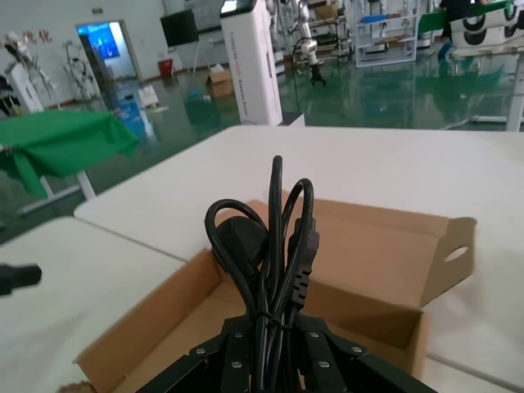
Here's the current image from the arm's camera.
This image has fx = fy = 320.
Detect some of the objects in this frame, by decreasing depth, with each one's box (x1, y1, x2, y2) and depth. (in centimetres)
- red bucket: [158, 59, 174, 77]; 615.1 cm
- black monitor: [160, 9, 199, 47]; 567.6 cm
- blue screen: [78, 23, 120, 59]; 556.3 cm
- white metal shelf: [309, 16, 346, 28]; 505.8 cm
- white metal shelf: [356, 36, 416, 49]; 477.3 cm
- white metal shelf: [363, 47, 411, 66]; 473.0 cm
- brown cardboard box: [205, 70, 233, 98]; 462.2 cm
- green cloth: [0, 111, 138, 198]; 162.8 cm
- brown cardboard box: [77, 200, 476, 393]; 33.2 cm

